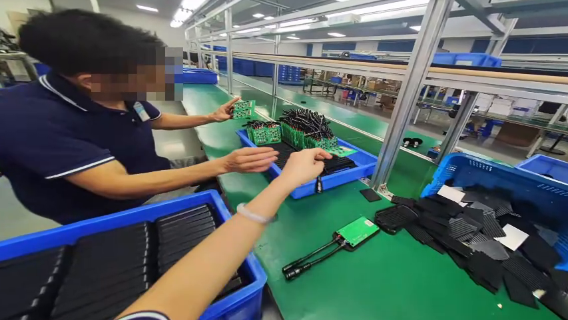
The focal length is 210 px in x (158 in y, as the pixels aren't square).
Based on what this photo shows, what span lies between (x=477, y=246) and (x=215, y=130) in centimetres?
282.3

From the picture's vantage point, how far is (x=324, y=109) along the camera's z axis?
603.8cm

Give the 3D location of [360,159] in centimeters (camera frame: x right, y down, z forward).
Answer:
(29.4, 0.5, 80.8)

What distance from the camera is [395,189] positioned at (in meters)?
0.796

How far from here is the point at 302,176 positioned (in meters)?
0.384

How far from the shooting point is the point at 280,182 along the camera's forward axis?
0.382 meters

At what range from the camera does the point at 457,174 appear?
1.969 feet

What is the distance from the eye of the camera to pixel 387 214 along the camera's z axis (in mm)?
545

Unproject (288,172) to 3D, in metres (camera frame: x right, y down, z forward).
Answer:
(0.010, 0.028, 0.392)

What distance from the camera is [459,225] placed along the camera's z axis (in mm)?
487

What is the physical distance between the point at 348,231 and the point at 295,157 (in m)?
0.283

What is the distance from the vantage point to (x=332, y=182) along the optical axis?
67.9 centimetres

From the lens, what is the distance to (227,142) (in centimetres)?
286.6

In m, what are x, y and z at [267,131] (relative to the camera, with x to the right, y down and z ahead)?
(-0.069, -0.160, 0.951)

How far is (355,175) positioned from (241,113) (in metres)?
0.567
